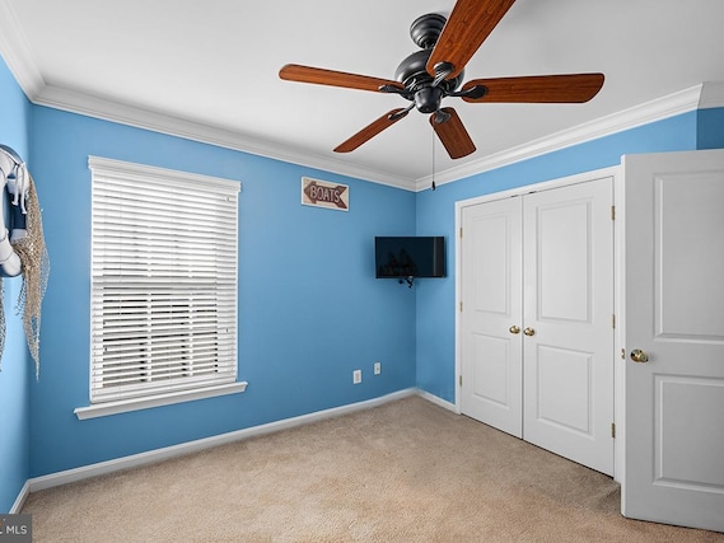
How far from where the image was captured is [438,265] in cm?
377

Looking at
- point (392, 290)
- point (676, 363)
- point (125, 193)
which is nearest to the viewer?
point (676, 363)

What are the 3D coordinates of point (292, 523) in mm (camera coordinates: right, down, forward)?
(-381, 1363, 1956)

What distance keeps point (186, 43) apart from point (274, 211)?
1.49 metres

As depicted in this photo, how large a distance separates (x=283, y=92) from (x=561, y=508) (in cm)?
298

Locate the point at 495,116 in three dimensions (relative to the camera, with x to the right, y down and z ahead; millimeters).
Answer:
(926, -1082, 2557)

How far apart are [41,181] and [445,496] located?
10.3 feet

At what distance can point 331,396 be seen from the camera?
348 cm

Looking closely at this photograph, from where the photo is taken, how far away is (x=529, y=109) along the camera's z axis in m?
2.46

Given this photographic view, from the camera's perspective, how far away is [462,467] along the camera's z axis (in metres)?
2.59

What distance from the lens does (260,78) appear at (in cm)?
206

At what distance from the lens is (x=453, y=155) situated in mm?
2199

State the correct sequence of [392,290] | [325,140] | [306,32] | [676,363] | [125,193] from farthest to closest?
[392,290] → [325,140] → [125,193] → [676,363] → [306,32]

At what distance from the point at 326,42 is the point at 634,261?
6.69 ft

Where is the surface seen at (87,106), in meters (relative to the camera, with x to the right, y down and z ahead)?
(-1.74, -1.05, 2.24)

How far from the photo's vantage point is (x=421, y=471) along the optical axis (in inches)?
99.5

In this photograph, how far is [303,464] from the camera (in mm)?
2563

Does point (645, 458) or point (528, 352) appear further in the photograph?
point (528, 352)

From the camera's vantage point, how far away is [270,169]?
3.10m

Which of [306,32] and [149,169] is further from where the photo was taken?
[149,169]

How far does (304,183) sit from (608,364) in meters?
2.77

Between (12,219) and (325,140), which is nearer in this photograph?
(12,219)

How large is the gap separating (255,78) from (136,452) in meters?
2.57
